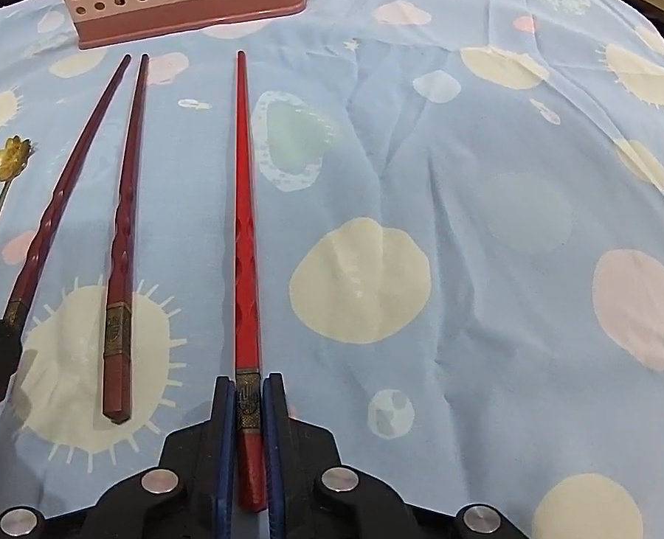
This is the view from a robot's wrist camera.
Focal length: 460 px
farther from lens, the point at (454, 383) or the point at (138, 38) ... The point at (138, 38)
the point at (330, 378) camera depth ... 13.0 cm
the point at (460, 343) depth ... 13.4 cm
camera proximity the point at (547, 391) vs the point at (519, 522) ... The point at (519, 522)
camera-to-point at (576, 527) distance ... 9.4 cm
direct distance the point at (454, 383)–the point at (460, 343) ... 1.3 cm
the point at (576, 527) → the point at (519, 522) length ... 1.7 cm
